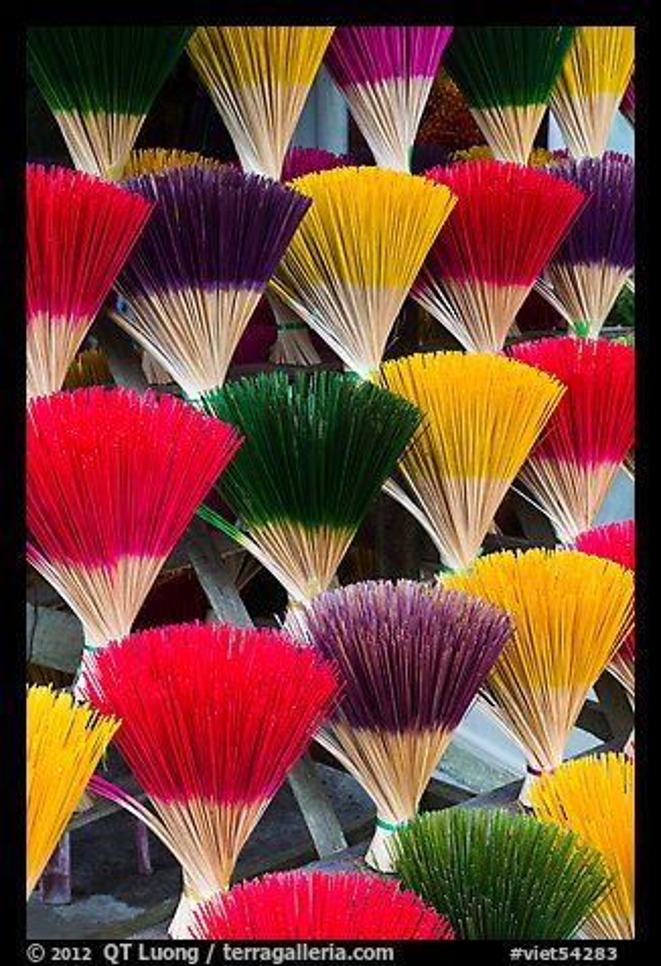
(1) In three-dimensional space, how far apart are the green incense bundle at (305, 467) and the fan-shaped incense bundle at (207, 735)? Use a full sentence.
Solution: The distance from the green incense bundle at (305, 467) to the fan-shaped incense bundle at (207, 735) is 0.46 m.
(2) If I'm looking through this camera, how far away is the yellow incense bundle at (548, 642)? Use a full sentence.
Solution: Along the camera's viewing axis, the yellow incense bundle at (548, 642) is 2.58 m out.
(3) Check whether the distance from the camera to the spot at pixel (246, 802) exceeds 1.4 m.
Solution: Yes
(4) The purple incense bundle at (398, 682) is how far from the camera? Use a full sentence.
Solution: The distance from the camera to the purple incense bundle at (398, 682) is 2.41 m.
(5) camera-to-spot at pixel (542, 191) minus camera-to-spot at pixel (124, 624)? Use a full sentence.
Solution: The depth gap between the spot at pixel (124, 624) and the farther spot at pixel (542, 191) is 0.49 m.
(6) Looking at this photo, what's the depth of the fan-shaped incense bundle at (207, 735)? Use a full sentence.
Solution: Looking through the camera, the fan-shaped incense bundle at (207, 735) is about 2.26 m away.
